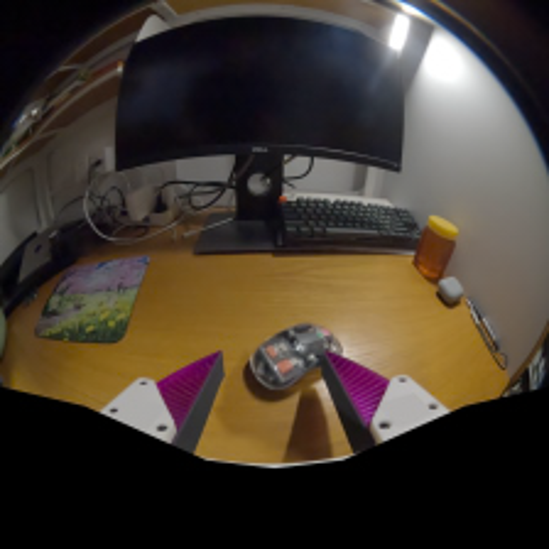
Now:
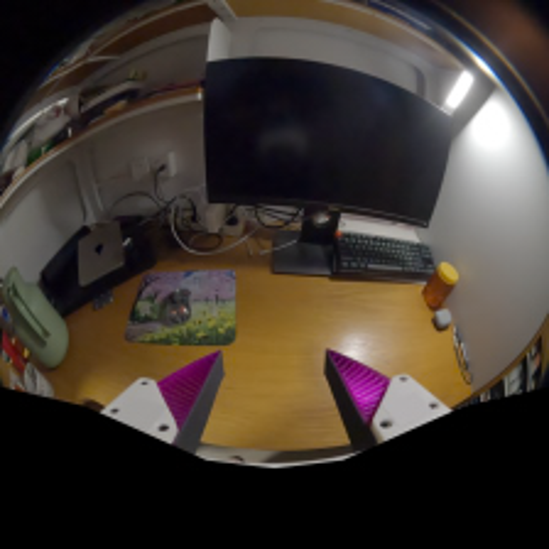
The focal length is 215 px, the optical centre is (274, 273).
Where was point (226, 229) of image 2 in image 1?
[153, 217]
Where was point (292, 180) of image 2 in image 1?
[203, 122]
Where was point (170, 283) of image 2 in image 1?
[82, 275]
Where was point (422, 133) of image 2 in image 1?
[362, 60]
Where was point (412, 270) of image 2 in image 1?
[393, 234]
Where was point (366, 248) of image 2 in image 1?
[322, 212]
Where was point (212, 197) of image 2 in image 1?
[119, 163]
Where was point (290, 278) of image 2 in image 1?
[217, 258]
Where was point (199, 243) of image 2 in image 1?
[121, 235]
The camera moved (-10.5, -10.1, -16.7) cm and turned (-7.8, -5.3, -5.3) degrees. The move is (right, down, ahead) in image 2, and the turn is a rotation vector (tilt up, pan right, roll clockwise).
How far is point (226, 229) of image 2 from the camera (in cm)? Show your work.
Match in image 1: (153, 217)
Lens distortion: too large to triangulate
Depth ≈ 65.2 cm
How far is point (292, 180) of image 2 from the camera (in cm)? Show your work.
Match in image 1: (203, 122)
Lens distortion: too large to triangulate
Depth ≈ 41.0 cm
